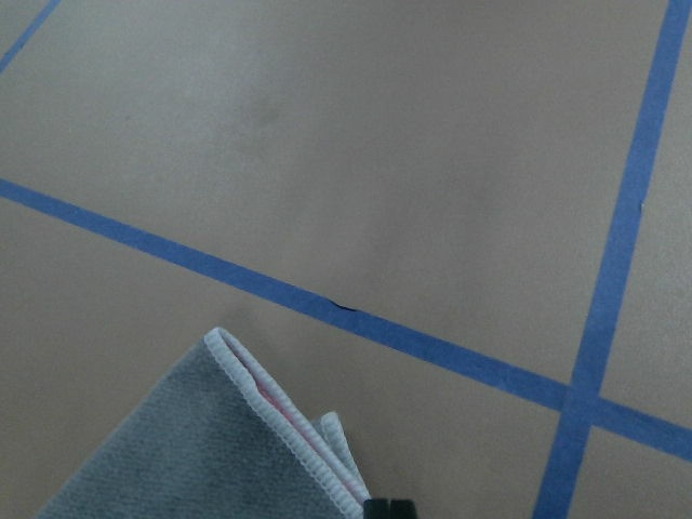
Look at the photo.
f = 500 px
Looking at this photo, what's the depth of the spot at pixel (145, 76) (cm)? 31 cm
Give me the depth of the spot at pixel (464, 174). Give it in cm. 23 cm
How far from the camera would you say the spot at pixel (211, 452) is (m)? 0.18 m
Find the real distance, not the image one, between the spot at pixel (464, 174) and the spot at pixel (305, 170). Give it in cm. 8 cm
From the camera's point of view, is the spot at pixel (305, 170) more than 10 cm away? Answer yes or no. Yes
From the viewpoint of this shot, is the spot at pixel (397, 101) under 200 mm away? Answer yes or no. No
